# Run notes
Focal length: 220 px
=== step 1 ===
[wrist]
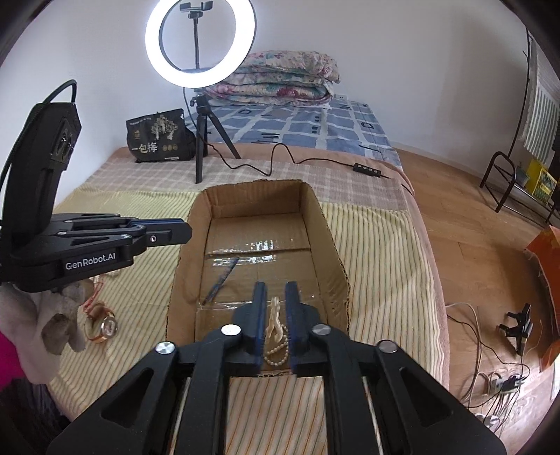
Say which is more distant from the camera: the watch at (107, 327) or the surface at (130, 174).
surface at (130, 174)
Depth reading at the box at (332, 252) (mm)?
233
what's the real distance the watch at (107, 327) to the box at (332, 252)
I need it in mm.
315
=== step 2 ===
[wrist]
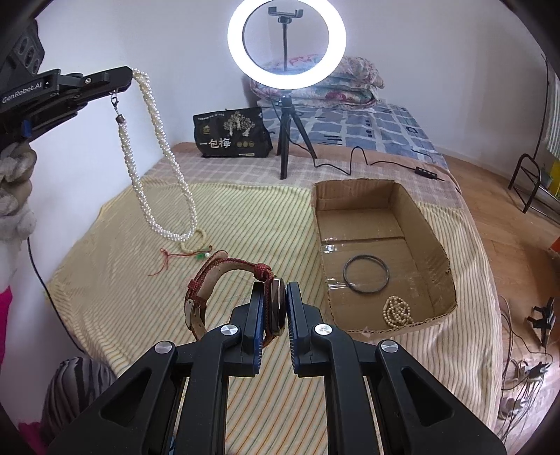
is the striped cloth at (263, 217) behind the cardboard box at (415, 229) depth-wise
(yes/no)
Yes
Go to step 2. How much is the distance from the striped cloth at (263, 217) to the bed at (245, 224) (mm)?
36
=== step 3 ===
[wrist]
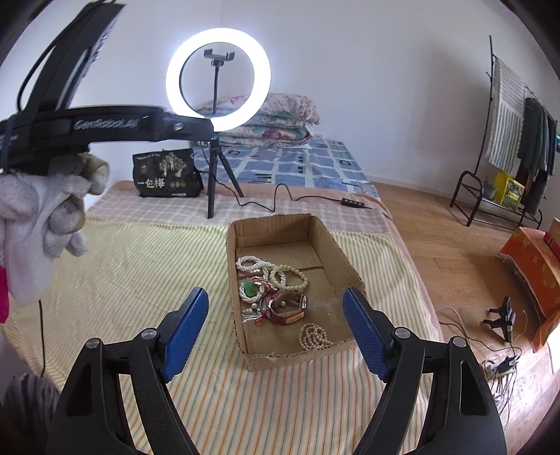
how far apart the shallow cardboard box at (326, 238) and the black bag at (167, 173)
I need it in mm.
498
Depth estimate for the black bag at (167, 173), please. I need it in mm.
573
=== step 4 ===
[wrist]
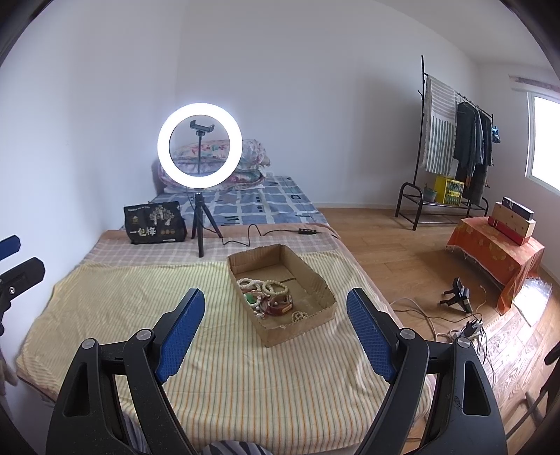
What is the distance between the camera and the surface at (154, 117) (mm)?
1126
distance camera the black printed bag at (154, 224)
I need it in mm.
684
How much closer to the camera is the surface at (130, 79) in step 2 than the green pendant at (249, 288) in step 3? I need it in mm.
224
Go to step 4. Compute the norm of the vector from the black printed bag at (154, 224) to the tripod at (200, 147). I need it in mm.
327
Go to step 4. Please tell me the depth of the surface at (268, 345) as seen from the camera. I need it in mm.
369
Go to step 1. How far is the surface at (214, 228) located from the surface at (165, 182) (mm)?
235
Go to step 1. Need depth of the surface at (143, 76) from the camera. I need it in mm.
608
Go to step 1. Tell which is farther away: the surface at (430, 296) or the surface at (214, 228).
surface at (214, 228)
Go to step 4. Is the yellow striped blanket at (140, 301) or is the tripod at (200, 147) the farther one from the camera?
tripod
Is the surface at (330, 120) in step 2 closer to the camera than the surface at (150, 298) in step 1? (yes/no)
No
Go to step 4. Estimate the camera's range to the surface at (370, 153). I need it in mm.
1857
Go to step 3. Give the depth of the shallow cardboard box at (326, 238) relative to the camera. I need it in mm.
374
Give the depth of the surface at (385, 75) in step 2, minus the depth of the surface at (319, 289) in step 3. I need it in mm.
741
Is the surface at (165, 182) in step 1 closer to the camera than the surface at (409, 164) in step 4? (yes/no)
Yes
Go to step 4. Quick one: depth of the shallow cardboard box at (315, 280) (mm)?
490
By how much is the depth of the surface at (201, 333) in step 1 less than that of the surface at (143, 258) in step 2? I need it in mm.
142
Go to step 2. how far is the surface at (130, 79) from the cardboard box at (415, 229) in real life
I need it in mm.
405
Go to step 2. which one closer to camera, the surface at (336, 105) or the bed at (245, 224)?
bed at (245, 224)
